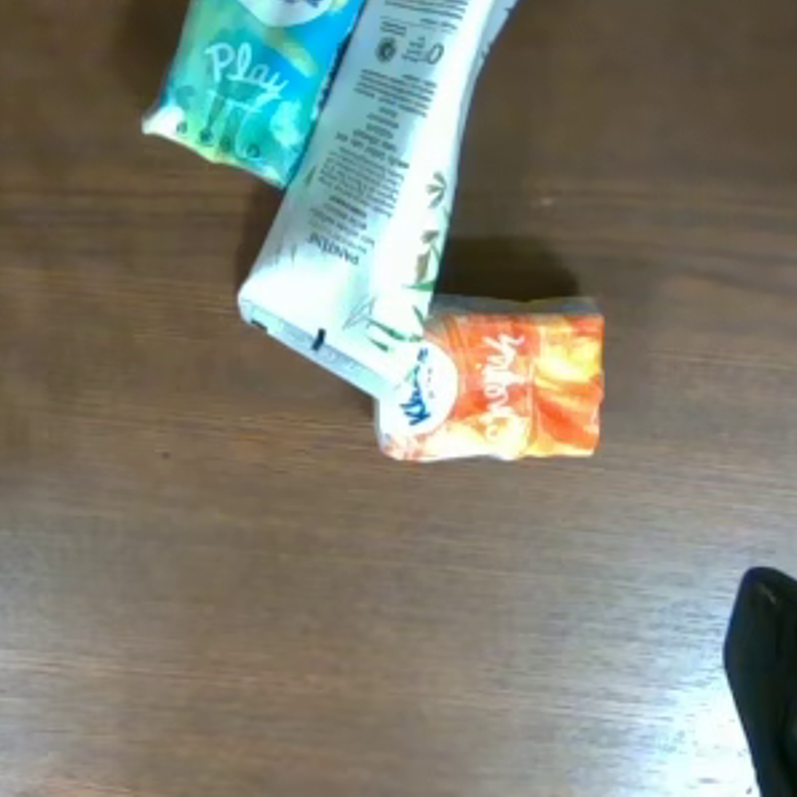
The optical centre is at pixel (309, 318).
- x, y, z in metres of the orange packet relative to the camera (x right, y down, z forward)?
= (0.065, 0.021, 0.290)
- Please state where the teal Kleenex pack is relative to the camera as three numbers (x, y, z) in metres, using axes x right, y down, z forward.
= (-0.015, -0.082, 0.268)
- how far is the white tube from the camera along each axis (x right, y down, z forward)? give three numbers in metres.
= (0.032, -0.063, 0.255)
